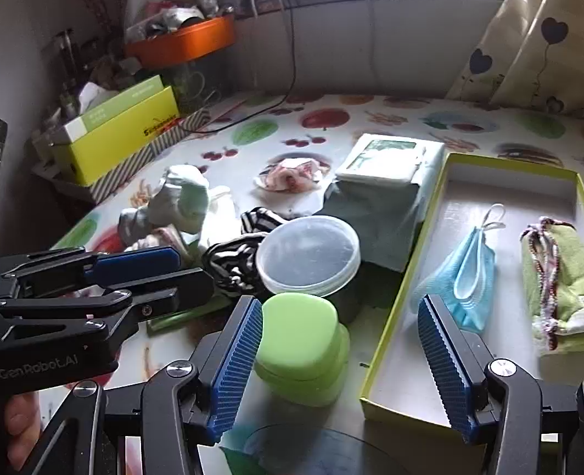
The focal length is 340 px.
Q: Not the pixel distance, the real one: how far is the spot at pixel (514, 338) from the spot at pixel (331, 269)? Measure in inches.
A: 5.4 inches.
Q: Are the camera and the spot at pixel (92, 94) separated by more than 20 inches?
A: Yes.
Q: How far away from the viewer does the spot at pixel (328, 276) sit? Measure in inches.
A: 8.1 inches.
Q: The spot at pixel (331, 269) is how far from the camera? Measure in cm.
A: 20.8 centimetres.
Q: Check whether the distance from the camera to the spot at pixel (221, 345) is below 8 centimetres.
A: No.
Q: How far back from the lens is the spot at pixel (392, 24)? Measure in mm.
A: 550 millimetres.
